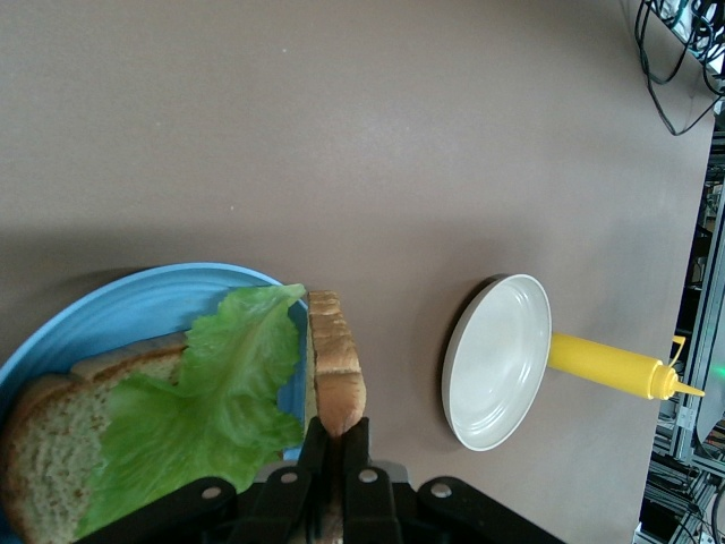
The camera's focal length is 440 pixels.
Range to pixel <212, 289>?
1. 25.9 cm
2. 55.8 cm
1
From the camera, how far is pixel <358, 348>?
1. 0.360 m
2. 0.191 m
1
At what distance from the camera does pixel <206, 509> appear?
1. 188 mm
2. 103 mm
2
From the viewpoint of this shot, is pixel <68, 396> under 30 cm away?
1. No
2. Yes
2
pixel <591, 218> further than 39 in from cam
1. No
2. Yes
1
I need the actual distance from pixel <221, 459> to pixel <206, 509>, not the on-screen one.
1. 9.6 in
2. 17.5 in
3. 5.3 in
3
